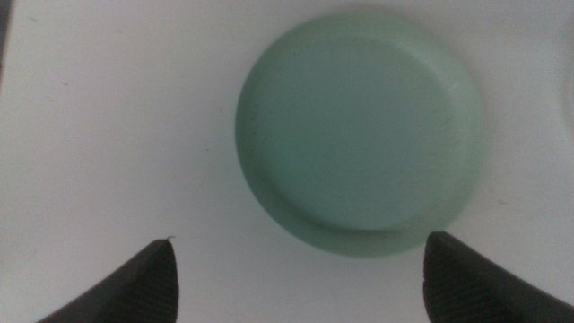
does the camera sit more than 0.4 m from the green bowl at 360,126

No

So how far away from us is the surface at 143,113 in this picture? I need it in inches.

Estimated at 12.5 in.

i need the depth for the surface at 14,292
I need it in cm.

I'd estimate 29.1 cm.

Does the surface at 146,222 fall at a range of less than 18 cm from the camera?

No

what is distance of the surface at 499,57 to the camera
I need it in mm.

Close to 348 mm.

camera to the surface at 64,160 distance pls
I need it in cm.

About 30.8 cm from the camera.

